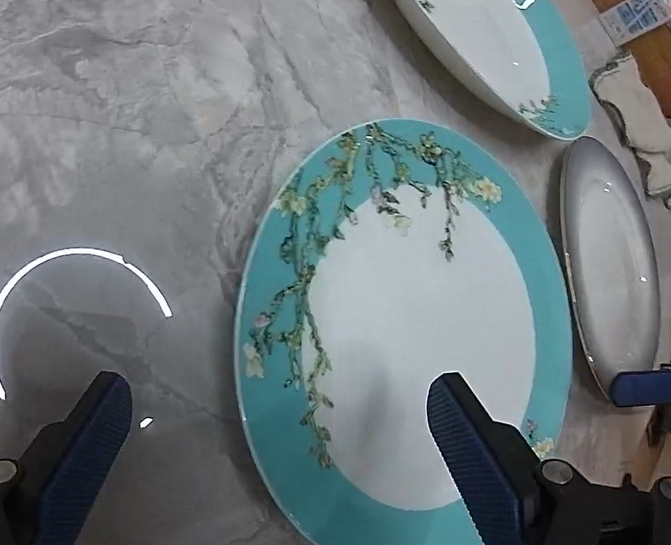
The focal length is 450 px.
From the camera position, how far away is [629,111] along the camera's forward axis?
0.439 meters

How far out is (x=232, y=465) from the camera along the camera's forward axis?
0.485 feet

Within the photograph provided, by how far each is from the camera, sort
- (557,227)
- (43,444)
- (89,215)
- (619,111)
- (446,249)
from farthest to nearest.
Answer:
(619,111) > (557,227) > (446,249) > (89,215) > (43,444)

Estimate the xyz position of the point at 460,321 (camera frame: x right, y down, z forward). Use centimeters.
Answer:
(6.2, 2.4, 21.5)

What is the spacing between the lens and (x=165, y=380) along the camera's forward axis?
14.0 cm

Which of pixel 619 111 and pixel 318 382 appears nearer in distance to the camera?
pixel 318 382

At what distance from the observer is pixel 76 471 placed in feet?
0.239

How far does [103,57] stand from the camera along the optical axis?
0.458 feet

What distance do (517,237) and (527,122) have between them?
0.069 metres

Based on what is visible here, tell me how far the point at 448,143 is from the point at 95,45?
0.166 metres

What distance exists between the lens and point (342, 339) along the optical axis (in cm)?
17.7

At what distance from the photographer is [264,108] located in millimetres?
173

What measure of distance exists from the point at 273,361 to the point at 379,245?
0.236 feet

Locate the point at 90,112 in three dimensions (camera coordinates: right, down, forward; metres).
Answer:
(-0.085, -0.057, 0.136)

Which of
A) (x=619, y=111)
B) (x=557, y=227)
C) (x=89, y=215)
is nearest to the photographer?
(x=89, y=215)

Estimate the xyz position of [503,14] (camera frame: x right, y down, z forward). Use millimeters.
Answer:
(139, -200, 297)

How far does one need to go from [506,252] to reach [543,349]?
0.203ft

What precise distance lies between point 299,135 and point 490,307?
13.1 cm

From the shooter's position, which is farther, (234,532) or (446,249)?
(446,249)

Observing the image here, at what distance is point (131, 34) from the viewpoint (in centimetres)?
14.6

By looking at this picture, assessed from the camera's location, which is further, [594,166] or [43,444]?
[594,166]

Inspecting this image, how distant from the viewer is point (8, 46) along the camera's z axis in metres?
0.119

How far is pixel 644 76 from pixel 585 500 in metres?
0.798
